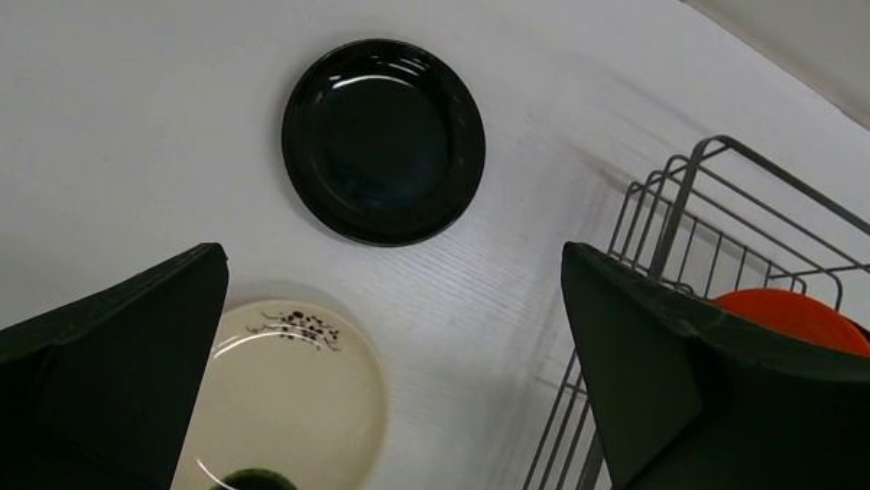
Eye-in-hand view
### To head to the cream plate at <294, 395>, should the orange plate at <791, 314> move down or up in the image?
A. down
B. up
A.

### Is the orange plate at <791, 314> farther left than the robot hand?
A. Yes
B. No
B.

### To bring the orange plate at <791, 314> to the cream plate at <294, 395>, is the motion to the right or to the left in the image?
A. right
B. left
B.

